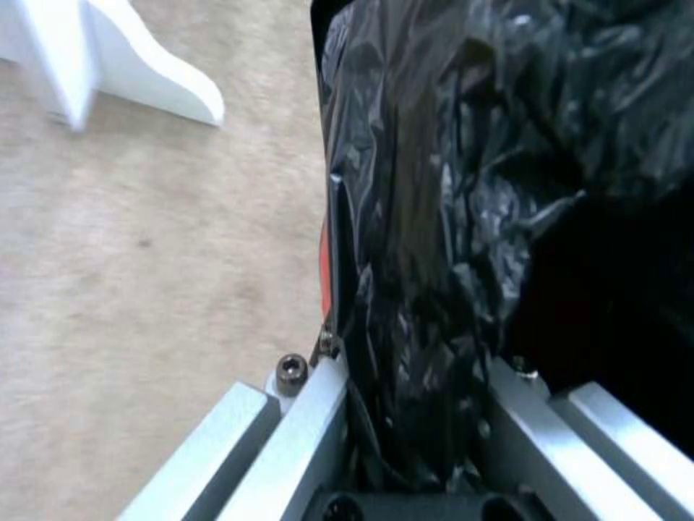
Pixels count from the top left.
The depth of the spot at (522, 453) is 0.07 m.
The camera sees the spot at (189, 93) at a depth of 0.42 m.
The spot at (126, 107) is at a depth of 0.43 m.
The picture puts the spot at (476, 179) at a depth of 0.07 m.
